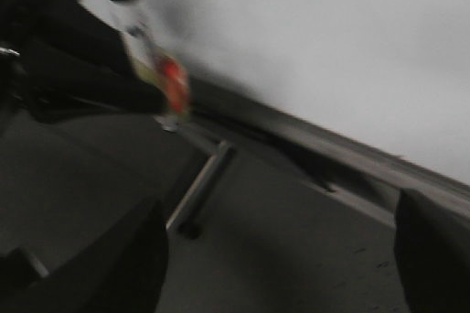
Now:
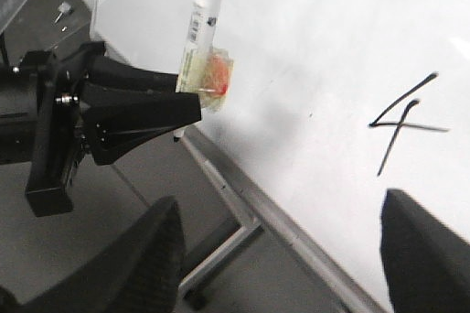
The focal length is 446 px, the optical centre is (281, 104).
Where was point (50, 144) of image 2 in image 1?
moved
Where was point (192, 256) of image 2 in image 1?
[174, 194]
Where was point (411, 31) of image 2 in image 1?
out of view
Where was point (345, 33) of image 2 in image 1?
out of view
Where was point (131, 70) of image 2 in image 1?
moved
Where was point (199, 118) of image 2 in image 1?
moved
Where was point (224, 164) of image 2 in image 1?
hidden
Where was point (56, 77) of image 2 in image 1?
moved
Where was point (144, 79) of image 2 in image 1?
moved
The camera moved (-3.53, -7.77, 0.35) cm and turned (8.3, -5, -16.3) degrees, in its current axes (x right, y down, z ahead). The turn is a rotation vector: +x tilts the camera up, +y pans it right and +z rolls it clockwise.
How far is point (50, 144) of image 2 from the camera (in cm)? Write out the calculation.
Match in image 1: it moved, so can't triangulate
Estimated depth ≈ 24.3 cm
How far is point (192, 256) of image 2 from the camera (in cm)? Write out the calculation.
Match in image 1: (174, 194)
Lens distortion: small
With the camera's turn undone = (174, 194) rotated by (-8.3, 5, 16.3) degrees = (181, 231)
Parallax in y = 231 - 256 = -25 px
Pixels from centre = 231 - 104 = 127 px
Depth = (focal length × move down - pixels from centre × move ahead) / parallax = (446 × (-7.77) - 127 × 0.35) / (-25) = (-3465.42 - 44.45) / (-25) = -3509.87 / (-25) = 140.4 cm
